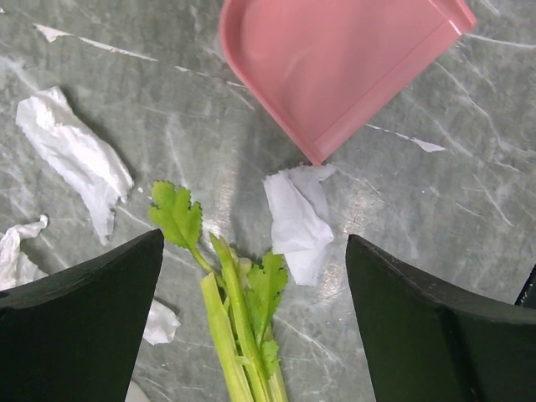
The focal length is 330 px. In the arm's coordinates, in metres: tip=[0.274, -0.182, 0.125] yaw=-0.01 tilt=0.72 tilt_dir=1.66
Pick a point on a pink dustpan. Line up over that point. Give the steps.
Pink dustpan: at (324, 63)
Where the gripper would land: (271, 203)
Error right in the image ≈ 0.037 m
Error up in the image ≈ 0.103 m
Image right, in the arm's axes = (cos(yaw), sin(yaw)) = (cos(-0.01), sin(-0.01)) = (1.000, -0.010)
Image up, in the arm's axes = (-sin(yaw), cos(yaw)) = (0.010, 1.000)
Move = error right × image right + error up × image up = 0.037 × (1.000, -0.010) + 0.103 × (0.010, 1.000) = (0.038, 0.103) m
Target = tip + move = (0.274, -0.182) + (0.038, 0.103) = (0.312, -0.079) m
Distance to move = √(0.038² + 0.103²) = 0.110 m
Lined up to begin with (within 0.02 m)? 0.110 ≥ 0.02, so no
